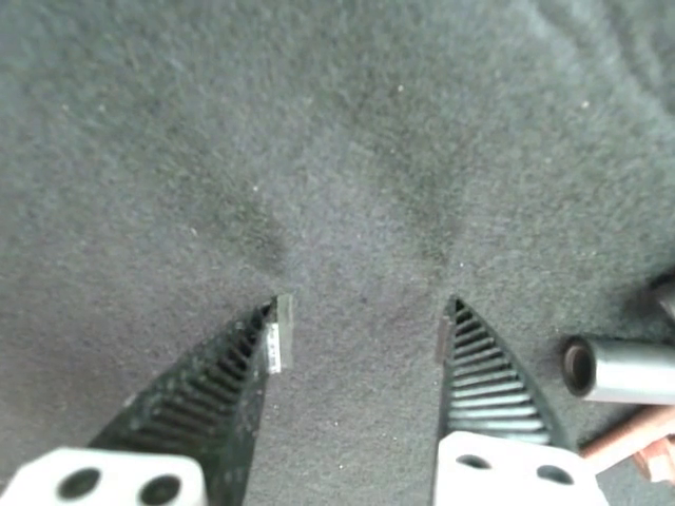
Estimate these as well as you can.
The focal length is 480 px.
depth to point [34, 288] (centimeters)	14.0
depth to point [192, 413] (centimeters)	9.0
depth to point [81, 134] (centimeters)	11.3
depth to point [167, 232] (centimeters)	12.6
depth to point [500, 214] (centimeters)	11.7
depth to point [50, 125] (centimeters)	11.2
point [612, 338] z-depth (centimeters)	13.6
Euclidean distance point [192, 413] to point [612, 338] (centimeters)	11.6
